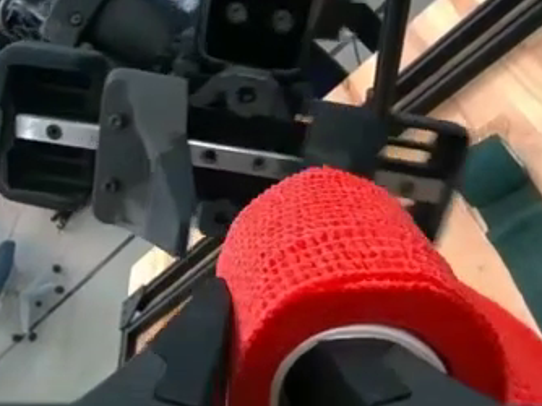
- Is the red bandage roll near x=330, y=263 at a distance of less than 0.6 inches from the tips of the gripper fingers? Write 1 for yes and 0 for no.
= 0
